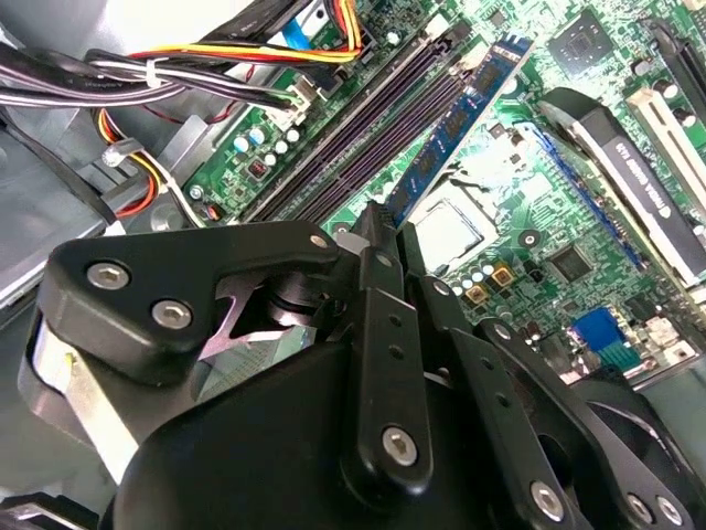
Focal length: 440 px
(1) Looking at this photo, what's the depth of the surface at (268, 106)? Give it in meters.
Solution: Looks like 0.186 meters.
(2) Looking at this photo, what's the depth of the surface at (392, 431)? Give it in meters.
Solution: Looks like 0.067 meters.
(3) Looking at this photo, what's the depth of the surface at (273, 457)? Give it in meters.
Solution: Looks like 0.063 meters.
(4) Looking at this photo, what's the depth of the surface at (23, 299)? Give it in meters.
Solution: Looks like 0.214 meters.
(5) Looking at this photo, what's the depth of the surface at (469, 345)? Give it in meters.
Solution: Looks like 0.101 meters.
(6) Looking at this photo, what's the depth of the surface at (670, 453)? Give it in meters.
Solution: Looks like 0.181 meters.
